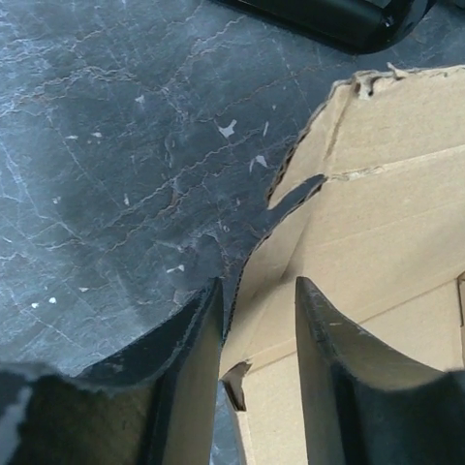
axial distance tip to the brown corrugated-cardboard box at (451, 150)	3.6 centimetres
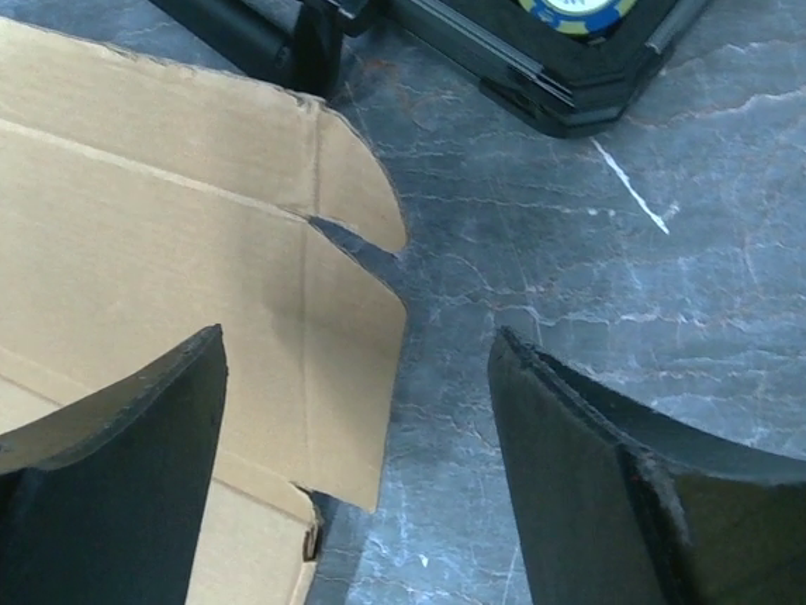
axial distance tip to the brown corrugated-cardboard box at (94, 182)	4.0 centimetres
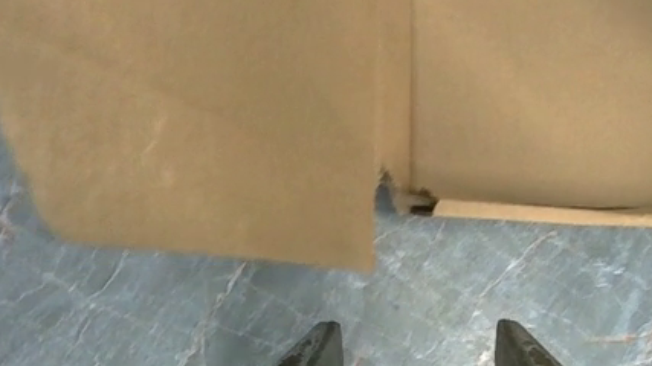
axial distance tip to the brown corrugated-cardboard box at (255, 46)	6.0 centimetres
